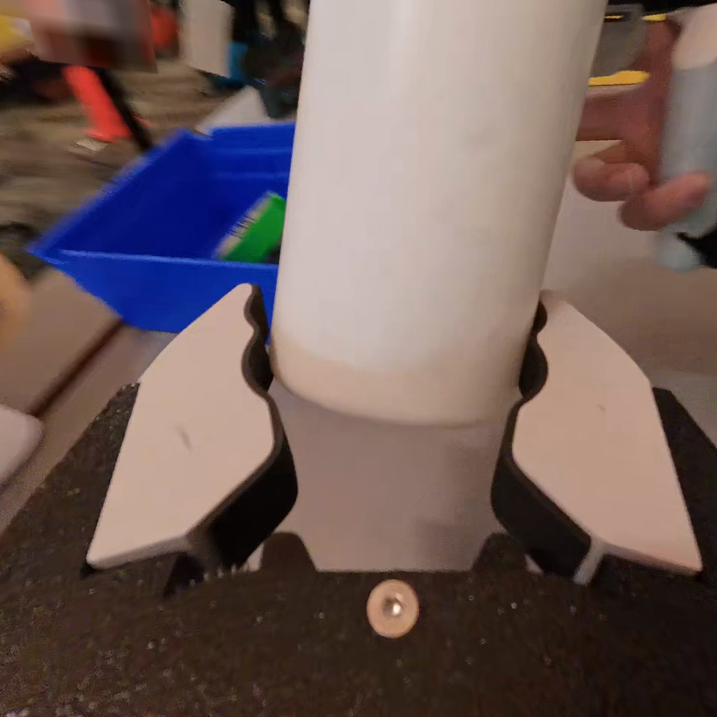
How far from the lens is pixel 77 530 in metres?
0.07

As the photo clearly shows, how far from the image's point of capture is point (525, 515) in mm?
70

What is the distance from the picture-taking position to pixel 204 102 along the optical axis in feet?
10.03

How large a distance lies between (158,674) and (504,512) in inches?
2.15

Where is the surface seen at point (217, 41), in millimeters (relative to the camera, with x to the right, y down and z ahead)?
(-944, -2187, 2776)

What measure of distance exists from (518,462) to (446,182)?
0.05 metres

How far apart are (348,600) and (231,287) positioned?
0.27 m

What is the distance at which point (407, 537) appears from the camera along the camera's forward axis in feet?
0.81

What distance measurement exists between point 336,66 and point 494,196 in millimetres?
41

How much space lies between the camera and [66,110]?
365.9 cm

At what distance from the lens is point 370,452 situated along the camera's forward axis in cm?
28.6

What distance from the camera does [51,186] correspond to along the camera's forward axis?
261.3cm

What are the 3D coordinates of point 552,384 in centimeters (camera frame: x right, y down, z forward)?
(4.1, 0.5, 8.4)

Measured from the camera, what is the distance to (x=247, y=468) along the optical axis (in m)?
0.07

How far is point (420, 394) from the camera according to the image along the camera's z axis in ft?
0.31

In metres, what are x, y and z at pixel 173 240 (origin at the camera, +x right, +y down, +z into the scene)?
(-0.191, -0.129, 0.454)

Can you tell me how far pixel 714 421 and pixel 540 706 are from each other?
0.28 metres
